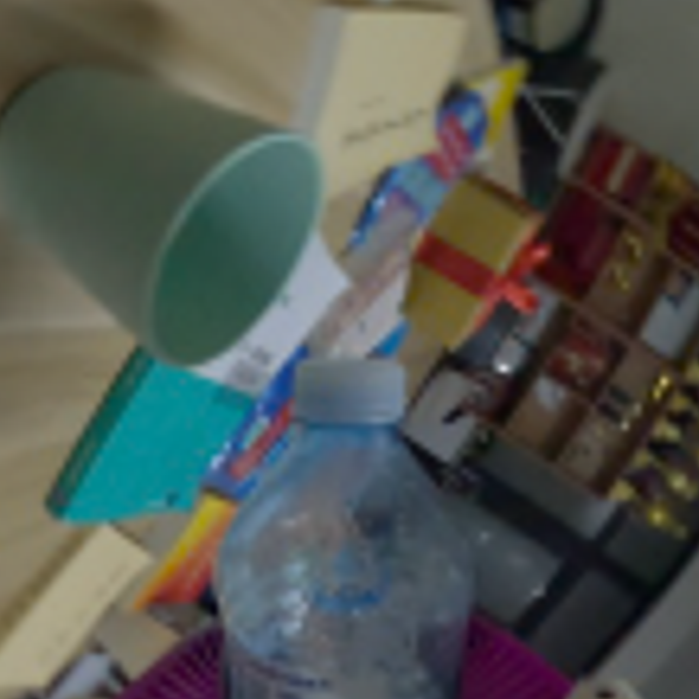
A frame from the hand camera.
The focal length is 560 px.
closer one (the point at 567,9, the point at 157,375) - The point at 157,375.
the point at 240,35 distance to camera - 9.8 inches.
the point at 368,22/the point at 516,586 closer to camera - The point at 368,22.
